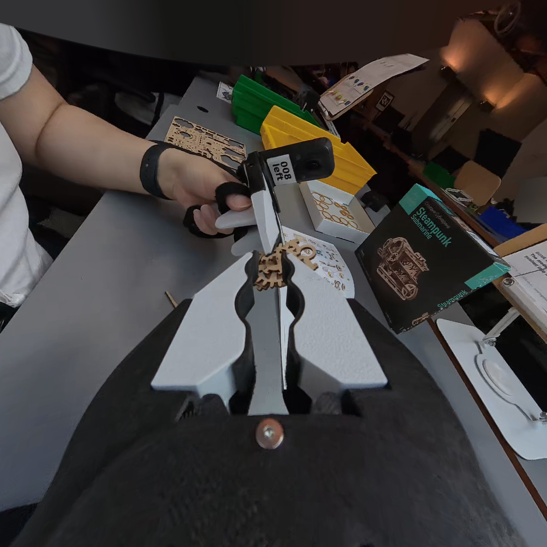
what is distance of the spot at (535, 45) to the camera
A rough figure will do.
3.9 m.
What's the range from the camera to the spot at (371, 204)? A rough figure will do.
0.7 m.
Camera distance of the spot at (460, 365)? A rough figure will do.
0.4 m.
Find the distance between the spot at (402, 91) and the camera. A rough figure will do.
4.7 m.
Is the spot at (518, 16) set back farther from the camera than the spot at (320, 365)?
Yes.
